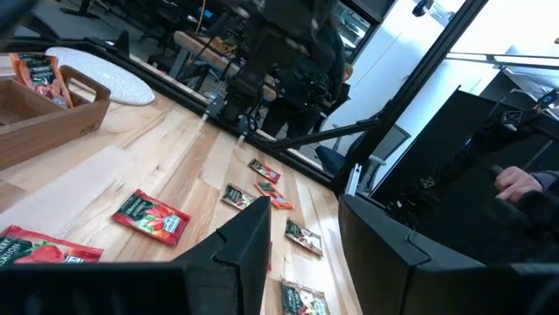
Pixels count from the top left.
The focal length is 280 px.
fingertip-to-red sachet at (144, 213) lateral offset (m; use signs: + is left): 0.171
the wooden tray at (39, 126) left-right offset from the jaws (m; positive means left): 0.263
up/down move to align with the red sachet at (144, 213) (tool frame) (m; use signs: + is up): -0.116
